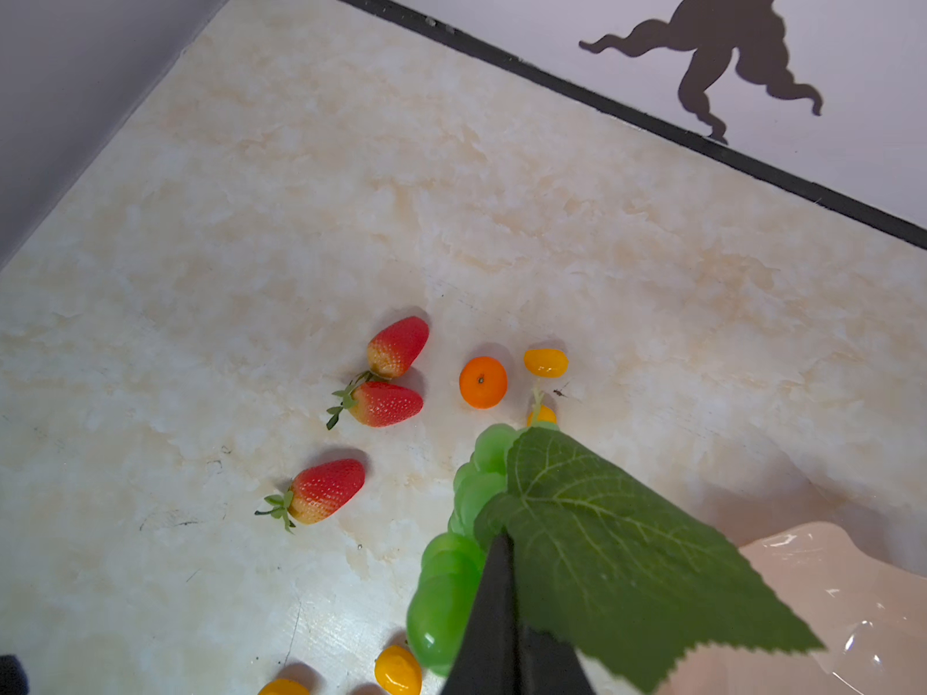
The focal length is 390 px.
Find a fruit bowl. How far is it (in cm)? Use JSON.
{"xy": [891, 624], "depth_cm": 29.6}
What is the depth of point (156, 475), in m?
0.333
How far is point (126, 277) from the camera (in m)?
0.377
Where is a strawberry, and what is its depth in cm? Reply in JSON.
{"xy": [328, 483], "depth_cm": 31.2}
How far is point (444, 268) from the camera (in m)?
0.390
